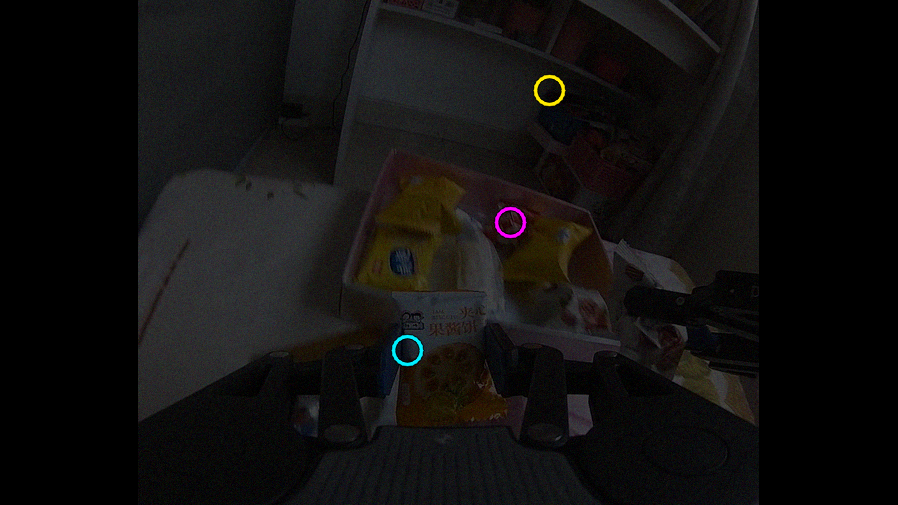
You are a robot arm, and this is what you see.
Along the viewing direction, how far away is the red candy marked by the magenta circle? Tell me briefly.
The depth is 13.3 in.
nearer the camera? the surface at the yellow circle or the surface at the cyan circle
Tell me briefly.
The surface at the cyan circle is in front.
